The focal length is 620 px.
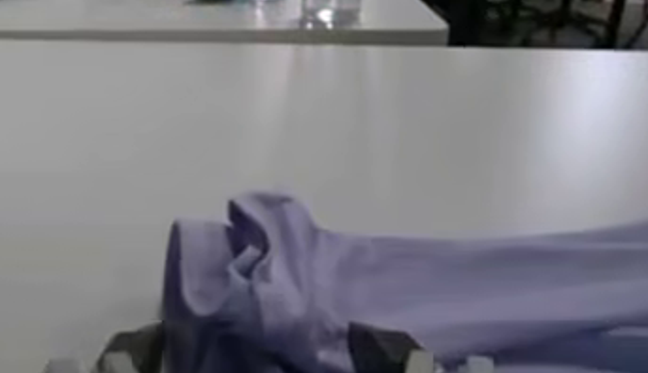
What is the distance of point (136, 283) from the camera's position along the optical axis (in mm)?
271

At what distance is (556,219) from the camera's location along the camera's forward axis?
0.336m

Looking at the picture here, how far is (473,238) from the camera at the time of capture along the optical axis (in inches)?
12.29

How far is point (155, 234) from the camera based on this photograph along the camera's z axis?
30.7 centimetres

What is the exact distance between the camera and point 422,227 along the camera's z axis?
12.62 inches

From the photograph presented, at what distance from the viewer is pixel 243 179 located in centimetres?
35.7
